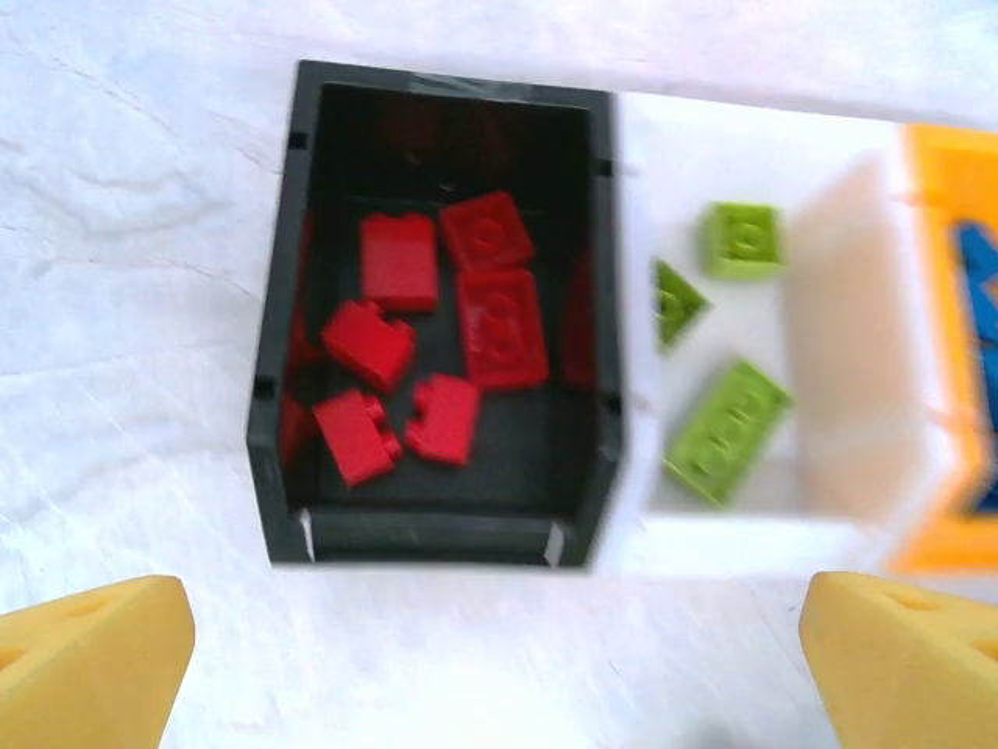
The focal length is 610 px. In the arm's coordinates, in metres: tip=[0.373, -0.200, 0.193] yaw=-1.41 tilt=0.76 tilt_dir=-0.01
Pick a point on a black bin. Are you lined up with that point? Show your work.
Black bin: at (382, 141)
Where the gripper would land if lowered vertically: (428, 577)
Error right in the image ≈ -0.025 m
Error up in the image ≈ 0.171 m
Image right, in the arm's axes = (cos(yaw), sin(yaw)) = (cos(-1.41), sin(-1.41)) = (0.160, -0.987)
Image up, in the arm's axes = (-sin(yaw), cos(yaw)) = (0.987, 0.160)
Move = error right * image right + error up * image up = -0.025 * (0.160, -0.987) + 0.171 * (0.987, 0.160) = (0.165, 0.052) m
Target = tip + move = (0.373, -0.200) + (0.165, 0.052) = (0.538, -0.148) m
Distance to move = sqrt(0.165^2 + 0.052^2) = 0.173 m
Lined up (within 0.02 m)? 0.173 >= 0.02, so no
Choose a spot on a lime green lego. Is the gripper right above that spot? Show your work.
Lime green lego: at (714, 448)
Where the gripper would land if lowered vertically: (428, 577)
Error right in the image ≈ 0.123 m
Error up in the image ≈ 0.053 m
Image right, in the arm's axes = (cos(yaw), sin(yaw)) = (cos(-1.41), sin(-1.41)) = (0.160, -0.987)
Image up, in the arm's axes = (-sin(yaw), cos(yaw)) = (0.987, 0.160)
Move = error right * image right + error up * image up = 0.123 * (0.160, -0.987) + 0.053 * (0.987, 0.160) = (0.072, -0.113) m
Target = tip + move = (0.373, -0.200) + (0.072, -0.113) = (0.445, -0.313) m
Distance to move = sqrt(0.072^2 + (-0.113)^2) = 0.134 m
Lined up (within 0.02 m)? 0.134 >= 0.02, so no
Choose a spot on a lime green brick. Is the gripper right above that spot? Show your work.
Lime green brick: at (680, 303)
Where the gripper would land if lowered vertically: (428, 577)
Error right in the image ≈ 0.110 m
Error up in the image ≈ 0.118 m
Image right, in the arm's axes = (cos(yaw), sin(yaw)) = (cos(-1.41), sin(-1.41)) = (0.160, -0.987)
Image up, in the arm's axes = (-sin(yaw), cos(yaw)) = (0.987, 0.160)
Move = error right * image right + error up * image up = 0.110 * (0.160, -0.987) + 0.118 * (0.987, 0.160) = (0.134, -0.090) m
Target = tip + move = (0.373, -0.200) + (0.134, -0.090) = (0.507, -0.290) m
Distance to move = sqrt(0.134^2 + (-0.090)^2) = 0.161 m
Lined up (within 0.02 m)? 0.161 >= 0.02, so no
